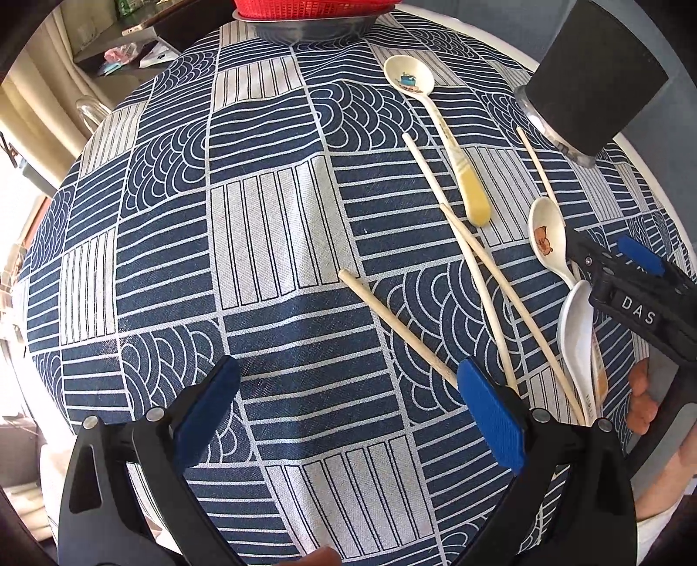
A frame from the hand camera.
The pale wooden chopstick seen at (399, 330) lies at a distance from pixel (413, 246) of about 0.044 m.
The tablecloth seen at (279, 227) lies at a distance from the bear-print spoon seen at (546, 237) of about 0.166 m.
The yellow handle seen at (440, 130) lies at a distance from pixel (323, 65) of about 0.119 m.
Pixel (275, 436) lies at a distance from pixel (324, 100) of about 0.206 m.
